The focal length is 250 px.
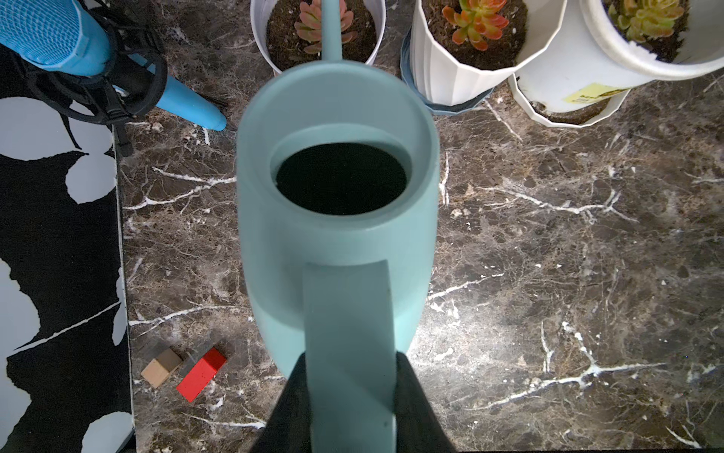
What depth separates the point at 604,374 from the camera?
0.357 metres

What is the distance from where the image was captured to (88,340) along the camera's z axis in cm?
36.2

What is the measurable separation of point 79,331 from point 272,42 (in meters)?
0.445

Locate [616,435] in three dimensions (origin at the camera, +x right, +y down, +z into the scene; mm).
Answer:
(370, 286, 360)

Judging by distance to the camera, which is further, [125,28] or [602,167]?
[602,167]

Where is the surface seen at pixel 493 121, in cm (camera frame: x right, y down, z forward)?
(19.2, -12.8, 35.3)

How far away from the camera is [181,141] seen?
367 millimetres

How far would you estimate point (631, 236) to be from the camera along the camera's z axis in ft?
1.152

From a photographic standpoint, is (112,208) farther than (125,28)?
Yes

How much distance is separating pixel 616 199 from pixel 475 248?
0.203m

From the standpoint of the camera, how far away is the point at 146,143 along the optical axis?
36.8cm

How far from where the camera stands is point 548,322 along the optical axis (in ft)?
1.172

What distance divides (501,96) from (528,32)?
0.097 m

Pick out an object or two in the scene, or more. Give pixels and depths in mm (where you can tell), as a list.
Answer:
- pale teal plastic watering can (337, 243)
- pink succulent (307, 25): 264 mm

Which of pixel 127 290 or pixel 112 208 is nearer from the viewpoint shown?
pixel 127 290

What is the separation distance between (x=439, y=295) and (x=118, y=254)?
500 millimetres

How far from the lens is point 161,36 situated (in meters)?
0.365

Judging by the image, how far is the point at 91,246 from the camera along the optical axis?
1.216 ft
